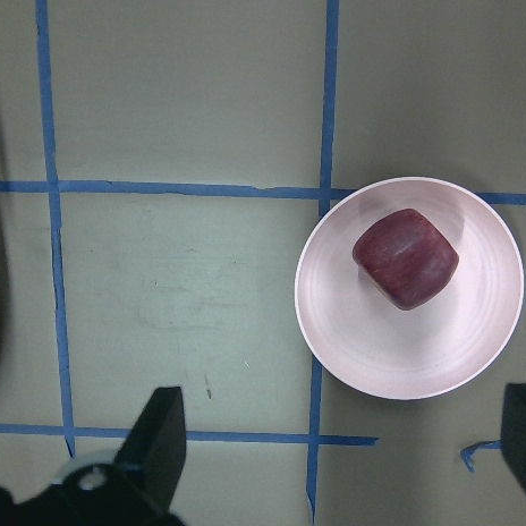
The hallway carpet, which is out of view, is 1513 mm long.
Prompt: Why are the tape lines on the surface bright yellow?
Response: The tape lines are actually blue, not yellow.

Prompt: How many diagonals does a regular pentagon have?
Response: A regular pentagon has five diagonals.

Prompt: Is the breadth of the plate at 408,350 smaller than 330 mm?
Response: Yes.

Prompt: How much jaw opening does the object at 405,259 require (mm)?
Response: Approximately 74 mm.

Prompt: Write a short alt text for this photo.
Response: A dark red, blocky object rests on a pale pink dish on a surface marked with a grid of blue tape.

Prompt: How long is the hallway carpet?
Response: The hallway carpet is 1513 mm long.

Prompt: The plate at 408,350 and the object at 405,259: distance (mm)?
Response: roughly 121 mm

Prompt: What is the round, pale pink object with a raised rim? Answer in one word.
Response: Plate

